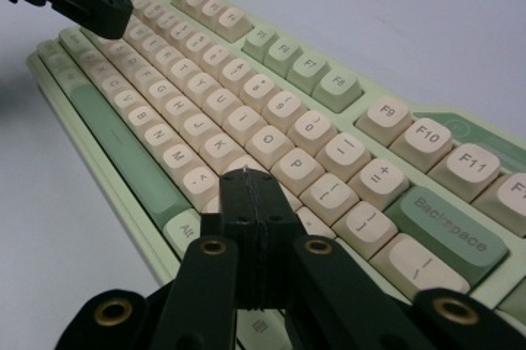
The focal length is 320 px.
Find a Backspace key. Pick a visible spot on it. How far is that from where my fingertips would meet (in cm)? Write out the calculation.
Where the fingertips would meet: pixel (242, 193), depth ~ 11.2 cm
Backspace key: pixel (452, 225), depth ~ 11.3 cm
Forward = object depth - fingertip depth = 11.3 - 11.2 = 0.1 cm
Right of the fingertips ~ 7.6 cm
Down from the fingertips ~ 1.2 cm
Total distance = sqrt(forward**2 + right**2 + down**2) = sqrt(0.1**2 + 7.6**2 + 1.2**2) = 7.7 cm
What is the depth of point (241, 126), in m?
0.159
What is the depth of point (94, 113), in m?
0.187
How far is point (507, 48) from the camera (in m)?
0.200
